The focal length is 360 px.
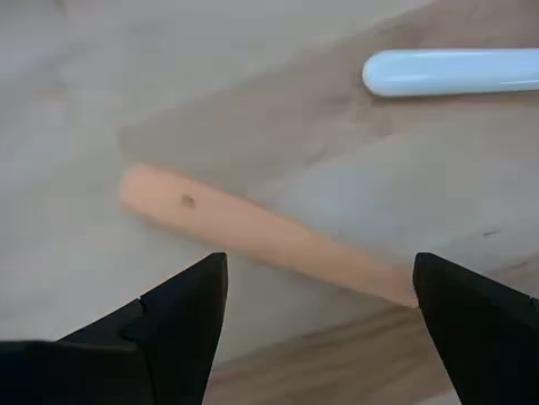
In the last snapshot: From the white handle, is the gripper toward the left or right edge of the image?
Left.
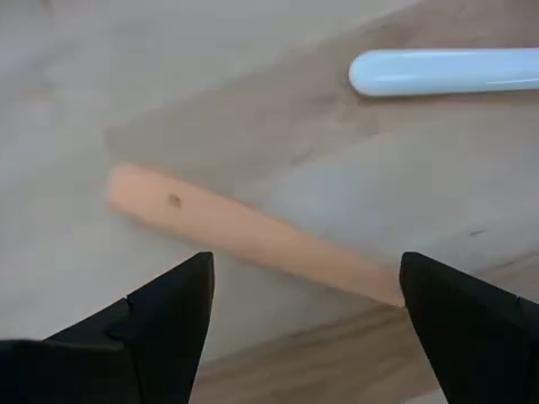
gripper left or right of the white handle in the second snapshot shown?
Left.
